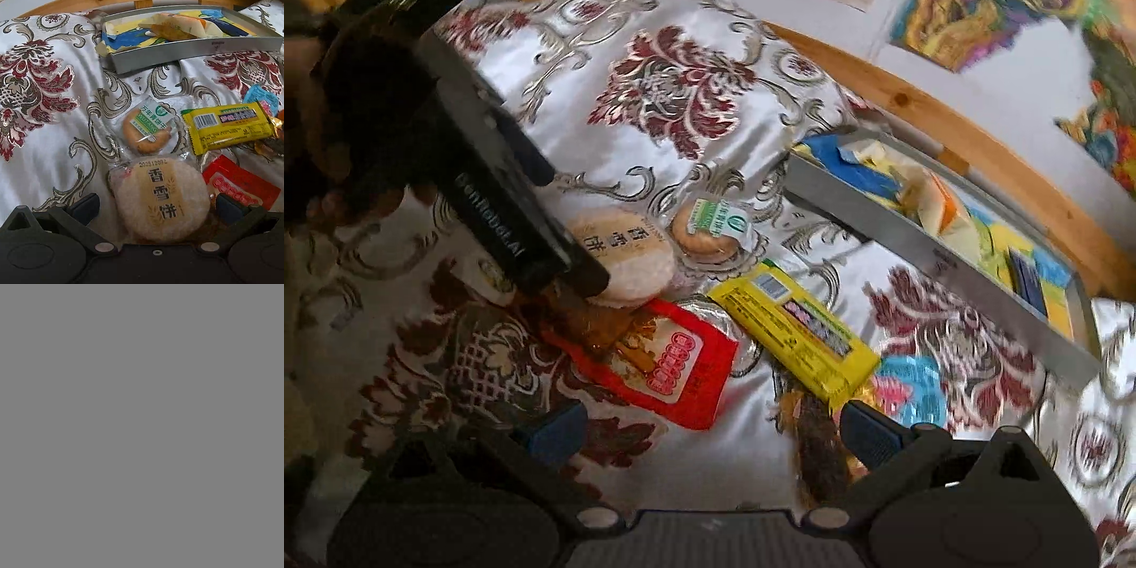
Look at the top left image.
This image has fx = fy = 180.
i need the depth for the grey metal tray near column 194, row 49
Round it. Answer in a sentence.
Looking through the camera, the grey metal tray near column 194, row 49 is about 24 cm away.
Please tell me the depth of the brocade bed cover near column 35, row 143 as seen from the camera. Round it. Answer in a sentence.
Seen from the camera, the brocade bed cover near column 35, row 143 lies at a depth of 16 cm.
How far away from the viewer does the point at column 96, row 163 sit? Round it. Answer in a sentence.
The photo places the point at column 96, row 163 at a depth of 17 cm.
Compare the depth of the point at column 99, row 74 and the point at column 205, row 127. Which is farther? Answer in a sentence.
Comparing the point at column 205, row 127 and the point at column 99, row 74, the more distant object is the point at column 99, row 74.
